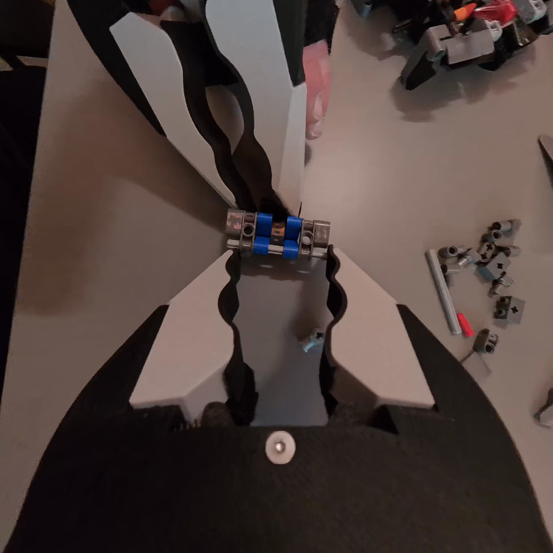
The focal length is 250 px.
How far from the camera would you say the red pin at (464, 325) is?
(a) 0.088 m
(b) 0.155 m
(b) 0.155 m

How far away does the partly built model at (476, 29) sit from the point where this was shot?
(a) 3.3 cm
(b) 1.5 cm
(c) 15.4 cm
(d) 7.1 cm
(c) 15.4 cm

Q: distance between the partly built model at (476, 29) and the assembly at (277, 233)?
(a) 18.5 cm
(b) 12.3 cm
(a) 18.5 cm

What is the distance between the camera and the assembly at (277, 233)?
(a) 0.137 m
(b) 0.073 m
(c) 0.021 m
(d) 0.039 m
(a) 0.137 m

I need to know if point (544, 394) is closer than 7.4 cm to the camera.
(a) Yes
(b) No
(b) No

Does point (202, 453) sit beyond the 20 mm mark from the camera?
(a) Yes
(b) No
(a) Yes

